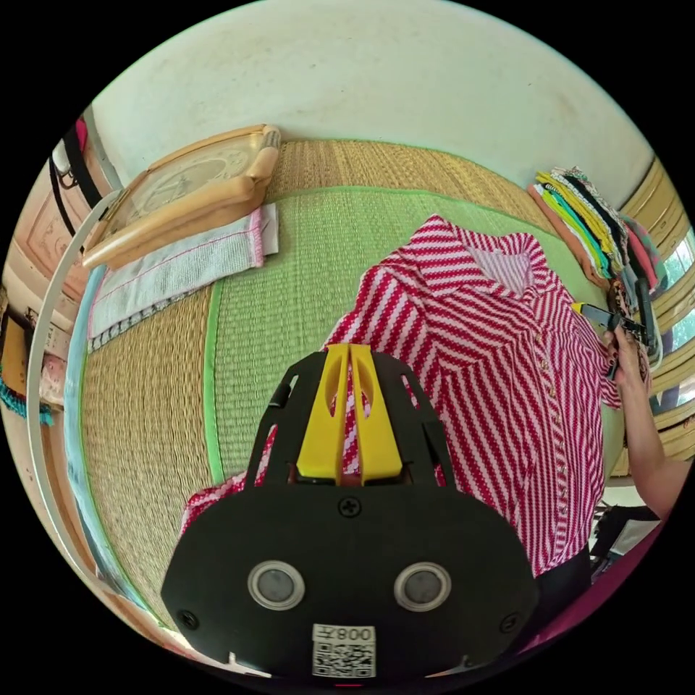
Q1. how far away is the spot at (224, 339) from the camera in this shot
A1. 18.1 cm

Q2. Any idea how far the spot at (224, 339) is from the spot at (527, 350)?
A2. 36.2 cm

Q3. Quick one: the spot at (236, 392) or the spot at (381, 247), which is farther out from the camera?
A3. the spot at (381, 247)

Q4. Which lies at a shorter distance from the camera: the spot at (527, 350) or the spot at (255, 419)?
A4. the spot at (255, 419)

